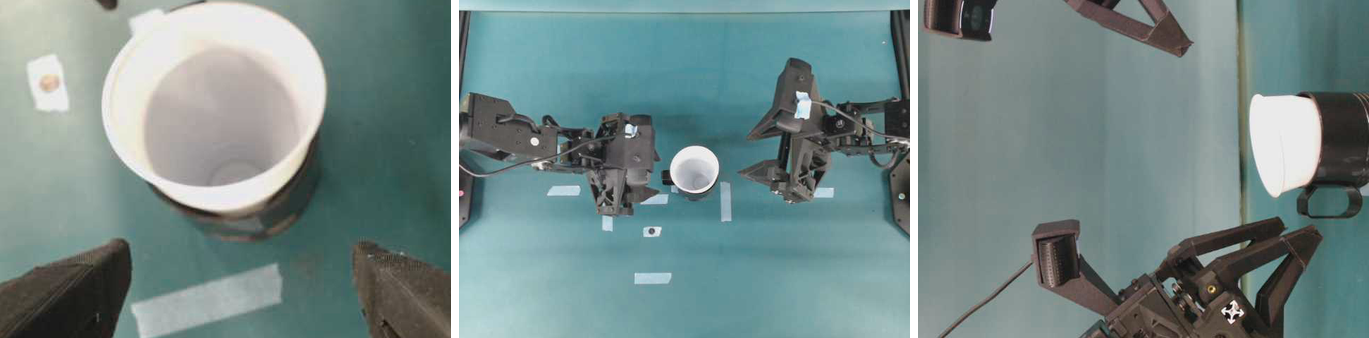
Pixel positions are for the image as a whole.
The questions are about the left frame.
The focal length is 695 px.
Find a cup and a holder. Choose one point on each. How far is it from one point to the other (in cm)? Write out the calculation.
Cup: pixel (218, 99), depth ≈ 28.9 cm
Holder: pixel (256, 215), depth ≈ 26.3 cm
Offset in the image plane ≈ 5.2 cm
Depth offset = 28.9 - 26.3 = 2.6 cm
Straight-line distance = √(offset in the image plane² + depth offset²) = √(5.2² + 2.6²) = 5.8 cm
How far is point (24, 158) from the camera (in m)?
0.342
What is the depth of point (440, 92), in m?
0.321
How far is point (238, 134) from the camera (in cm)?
30.4
